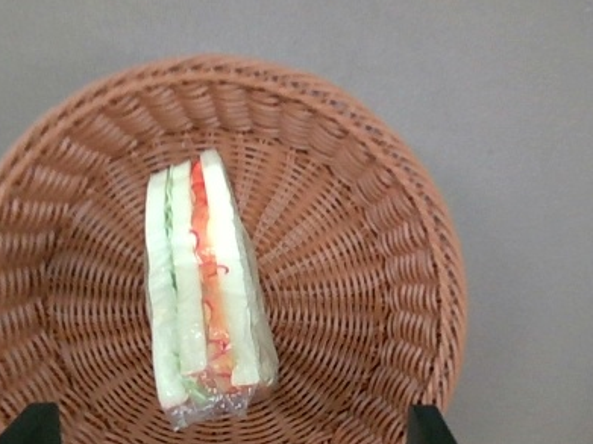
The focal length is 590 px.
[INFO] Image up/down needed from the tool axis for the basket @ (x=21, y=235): up
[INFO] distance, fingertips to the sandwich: 0.124 meters
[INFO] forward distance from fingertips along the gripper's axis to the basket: 0.194 meters
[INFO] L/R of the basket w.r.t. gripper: left
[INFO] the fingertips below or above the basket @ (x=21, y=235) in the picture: below
